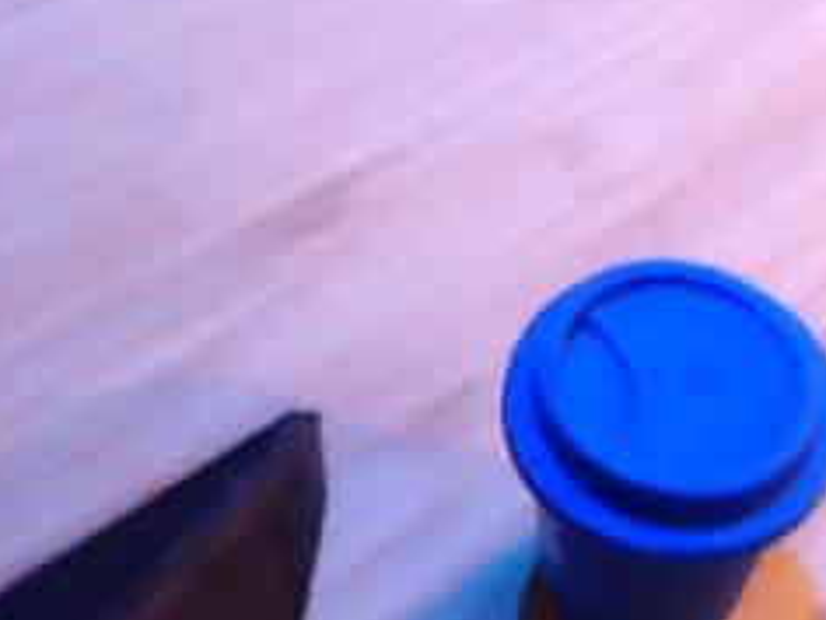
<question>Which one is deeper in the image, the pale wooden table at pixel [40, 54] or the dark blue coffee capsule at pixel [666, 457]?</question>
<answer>The pale wooden table.</answer>
